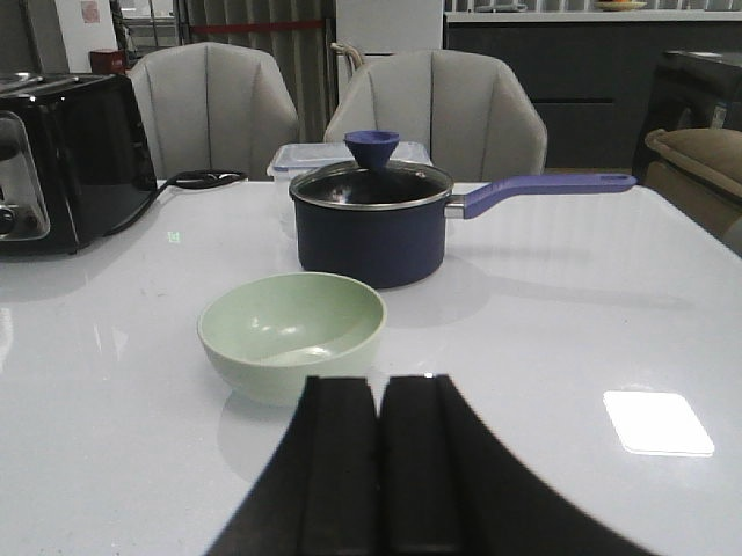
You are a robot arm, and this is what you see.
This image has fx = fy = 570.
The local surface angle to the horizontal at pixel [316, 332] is 72 deg.
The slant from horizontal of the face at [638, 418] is 1 deg.
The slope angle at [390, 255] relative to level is 83 deg.
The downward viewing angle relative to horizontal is 25 deg.
